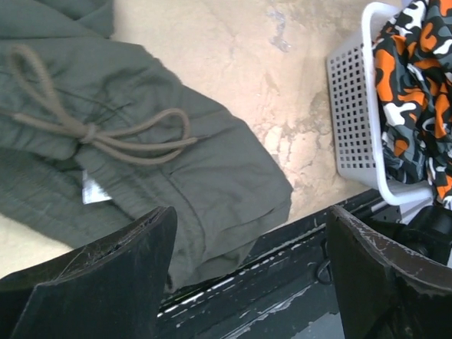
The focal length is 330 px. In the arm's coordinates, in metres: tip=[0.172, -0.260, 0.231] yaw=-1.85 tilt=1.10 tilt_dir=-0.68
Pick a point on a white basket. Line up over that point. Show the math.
White basket: at (351, 70)
Spot straight below the gripper: (122, 206)
Gap right in the picture ≈ 0.264 m
Gap up in the picture ≈ 0.181 m
Picture right, in the arm's axes = (cos(yaw), sin(yaw)) = (cos(-1.85), sin(-1.85)) = (-0.276, -0.961)
Picture up, in the arm's axes = (-sin(yaw), cos(yaw)) = (0.961, -0.276)
Move = gap right × picture right + gap up × picture up = 0.264 × (-0.276, -0.961) + 0.181 × (0.961, -0.276) = (0.101, -0.304) m
Target = tip + move = (0.172, -0.260) + (0.101, -0.304) = (0.273, -0.564) m
Distance to move = √(0.101² + (-0.304)²) = 0.320 m
Lined up to begin with (within 0.02 m)? 0.320 ≥ 0.02, so no
